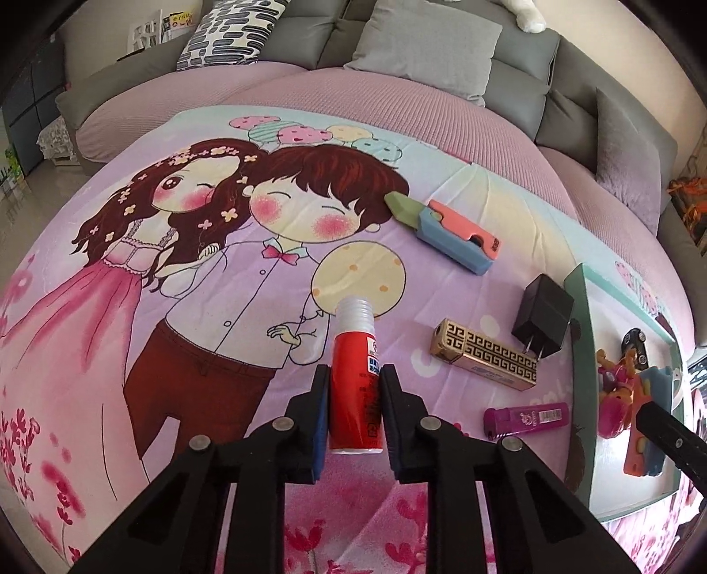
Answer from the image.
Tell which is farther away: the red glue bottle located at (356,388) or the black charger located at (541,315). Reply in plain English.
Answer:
I'd go with the black charger.
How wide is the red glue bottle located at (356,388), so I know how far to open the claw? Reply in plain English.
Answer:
Roughly 20 mm.
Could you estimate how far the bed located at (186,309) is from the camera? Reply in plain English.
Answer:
It's roughly 147 mm from the lens.
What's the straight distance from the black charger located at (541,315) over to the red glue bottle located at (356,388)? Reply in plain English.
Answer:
About 150 mm, straight-line.
